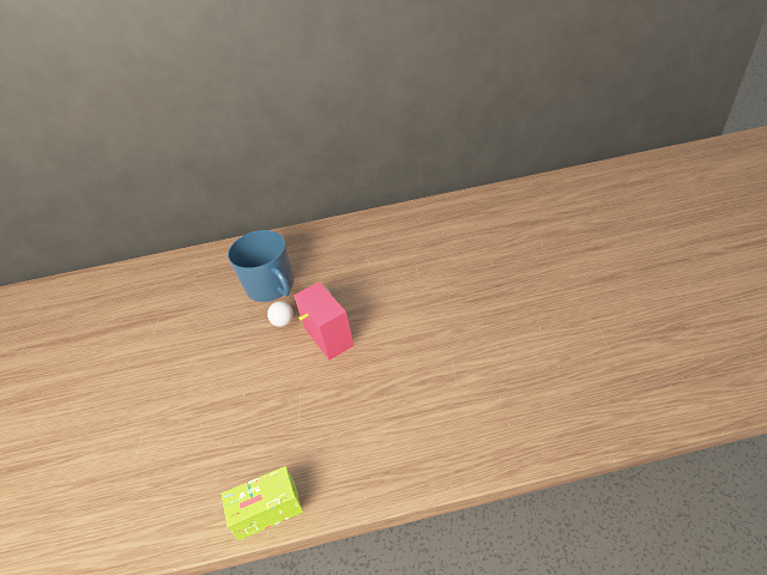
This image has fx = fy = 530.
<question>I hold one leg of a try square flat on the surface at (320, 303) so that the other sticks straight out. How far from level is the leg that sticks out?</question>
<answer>90°</answer>
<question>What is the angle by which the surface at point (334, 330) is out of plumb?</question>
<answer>0°</answer>
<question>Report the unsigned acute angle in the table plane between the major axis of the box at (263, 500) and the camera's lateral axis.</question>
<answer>22°</answer>
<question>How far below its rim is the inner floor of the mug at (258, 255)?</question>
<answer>7.4 cm</answer>
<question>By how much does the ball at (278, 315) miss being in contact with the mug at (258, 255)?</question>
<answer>1.4 cm</answer>
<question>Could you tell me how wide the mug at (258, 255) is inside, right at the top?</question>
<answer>9.1 cm</answer>
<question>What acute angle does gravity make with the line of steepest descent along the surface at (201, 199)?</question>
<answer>0°</answer>
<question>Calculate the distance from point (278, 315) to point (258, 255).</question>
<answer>15.7 cm</answer>
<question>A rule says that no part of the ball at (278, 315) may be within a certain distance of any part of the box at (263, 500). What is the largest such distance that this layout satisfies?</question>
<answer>25.5 cm</answer>
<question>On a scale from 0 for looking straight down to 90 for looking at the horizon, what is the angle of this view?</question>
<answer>45°</answer>
